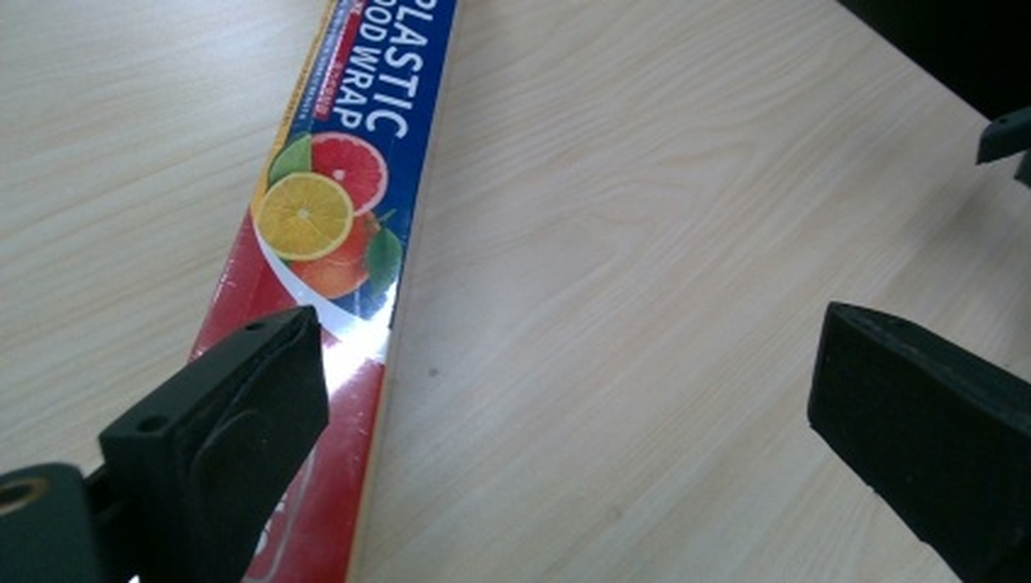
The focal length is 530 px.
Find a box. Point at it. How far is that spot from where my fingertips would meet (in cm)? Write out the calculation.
Where the fingertips would meet: pixel (560, 326), depth ≈ 11.4 cm
Box: pixel (317, 256), depth ≈ 15.6 cm
Ahead = object depth - fingertip depth = 15.6 - 11.4 = 4.2 cm
Right of the fingertips ≈ -6.9 cm
Down from the fingertips ≈ -1.8 cm
Straight-line distance = √(ahead² + right² + down²) = √(4.2² + (-6.9)² + (-1.8)²) = 8.3 cm
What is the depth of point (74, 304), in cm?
18.7
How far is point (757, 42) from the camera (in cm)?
34.6
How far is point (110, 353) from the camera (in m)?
0.183
